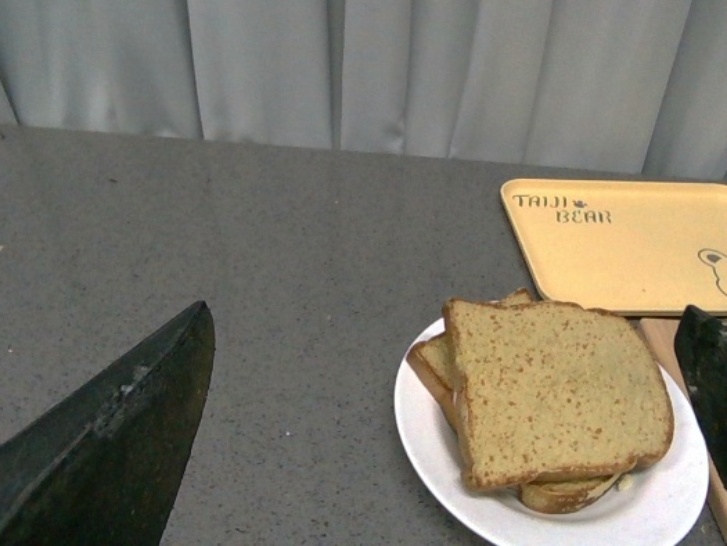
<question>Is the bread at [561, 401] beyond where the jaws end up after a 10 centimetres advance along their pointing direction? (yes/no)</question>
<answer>Yes.</answer>
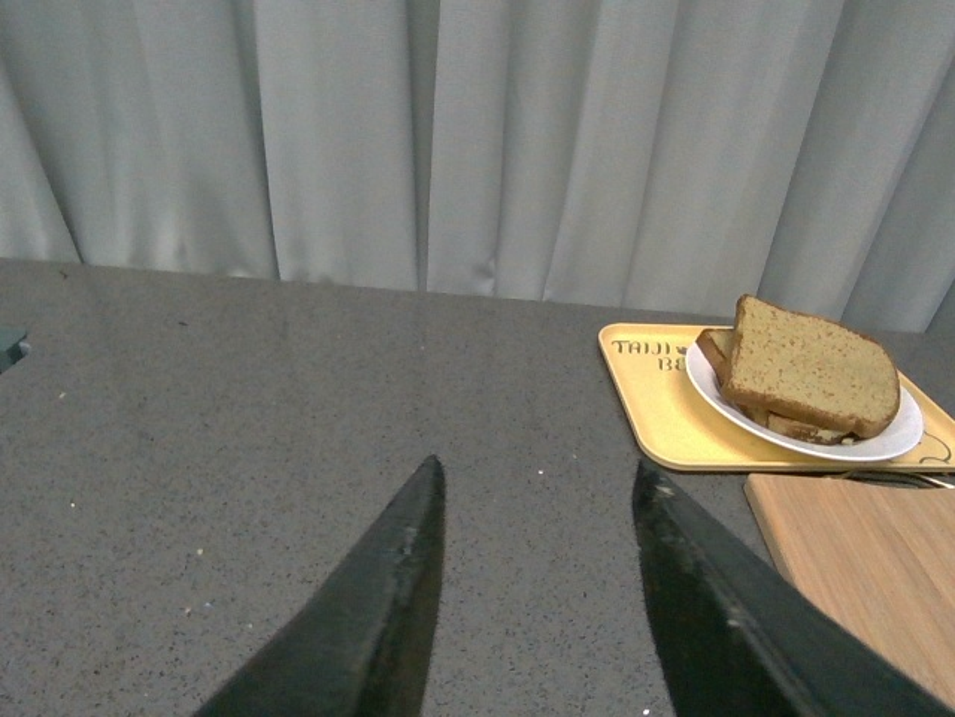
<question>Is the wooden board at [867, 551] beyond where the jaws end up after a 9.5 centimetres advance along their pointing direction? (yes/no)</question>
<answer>Yes.</answer>
